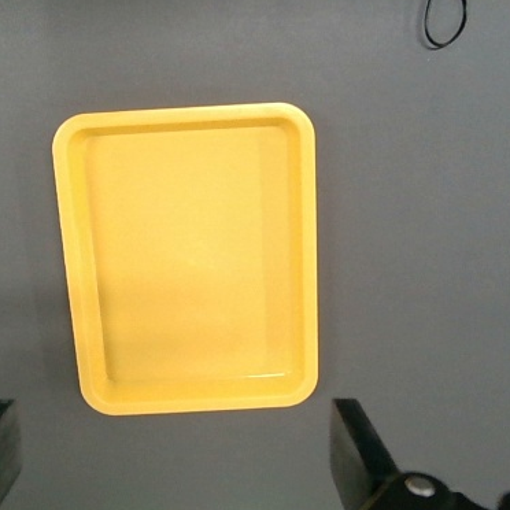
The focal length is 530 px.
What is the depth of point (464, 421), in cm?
62.6
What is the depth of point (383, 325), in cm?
60.2
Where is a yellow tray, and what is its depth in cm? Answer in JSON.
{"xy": [189, 259], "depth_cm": 58.6}
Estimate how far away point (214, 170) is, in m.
0.566
